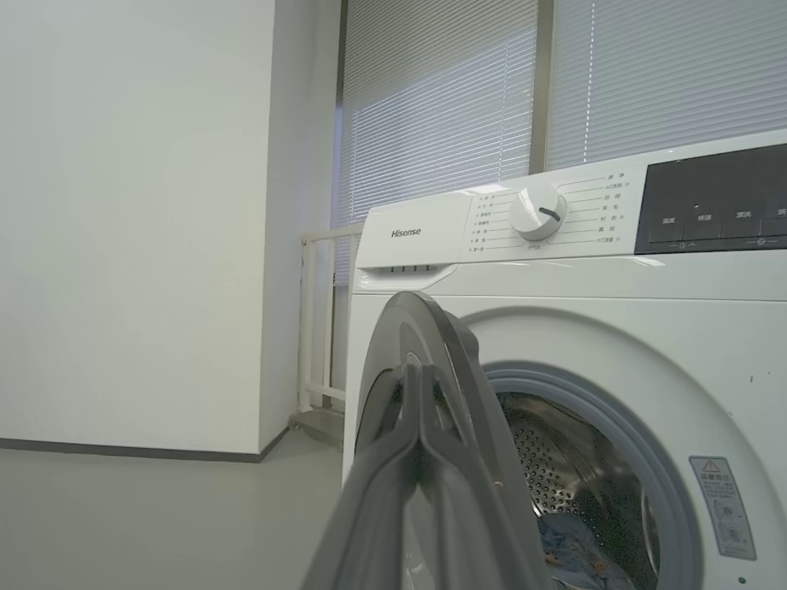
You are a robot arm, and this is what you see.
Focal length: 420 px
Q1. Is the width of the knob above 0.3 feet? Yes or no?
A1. no

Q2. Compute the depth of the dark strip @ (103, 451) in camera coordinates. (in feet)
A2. around 5.5 feet

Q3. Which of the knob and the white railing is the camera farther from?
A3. the white railing

